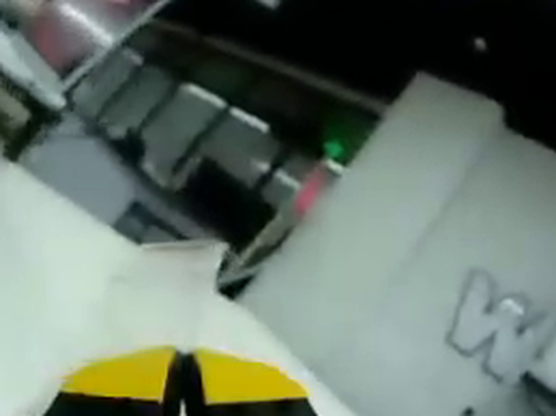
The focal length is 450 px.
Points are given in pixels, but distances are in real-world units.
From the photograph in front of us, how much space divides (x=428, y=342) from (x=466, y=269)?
523 millimetres

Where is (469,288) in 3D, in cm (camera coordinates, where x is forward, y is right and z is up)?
(268.8, 122.4, -53.0)

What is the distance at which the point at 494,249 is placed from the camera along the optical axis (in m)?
2.743

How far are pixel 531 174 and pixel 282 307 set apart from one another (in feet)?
6.265

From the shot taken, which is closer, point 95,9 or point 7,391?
point 7,391

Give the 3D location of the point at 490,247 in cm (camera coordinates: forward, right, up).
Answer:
(275.5, 140.2, -29.6)

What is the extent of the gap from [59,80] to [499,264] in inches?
111.06

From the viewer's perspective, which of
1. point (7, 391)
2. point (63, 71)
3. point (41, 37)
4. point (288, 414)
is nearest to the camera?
point (288, 414)

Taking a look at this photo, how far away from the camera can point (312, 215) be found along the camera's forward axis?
2.967 m

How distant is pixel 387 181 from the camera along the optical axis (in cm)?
298.3

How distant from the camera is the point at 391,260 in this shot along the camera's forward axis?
9.381 feet

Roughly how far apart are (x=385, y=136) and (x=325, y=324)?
1306 millimetres

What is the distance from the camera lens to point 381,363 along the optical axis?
2577 millimetres

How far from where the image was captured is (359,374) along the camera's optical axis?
257.3 cm

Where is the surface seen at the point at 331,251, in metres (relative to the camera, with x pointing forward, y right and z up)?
(2.907, 0.348, -0.283)

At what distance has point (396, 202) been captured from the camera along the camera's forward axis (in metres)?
2.944

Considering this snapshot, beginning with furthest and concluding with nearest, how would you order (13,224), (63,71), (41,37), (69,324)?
(41,37)
(63,71)
(13,224)
(69,324)

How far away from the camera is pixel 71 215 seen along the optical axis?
0.697 m

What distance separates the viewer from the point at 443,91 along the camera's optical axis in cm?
310.0

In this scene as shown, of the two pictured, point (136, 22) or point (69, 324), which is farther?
point (136, 22)

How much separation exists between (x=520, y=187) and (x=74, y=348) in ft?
10.141

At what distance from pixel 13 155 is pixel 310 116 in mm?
3378
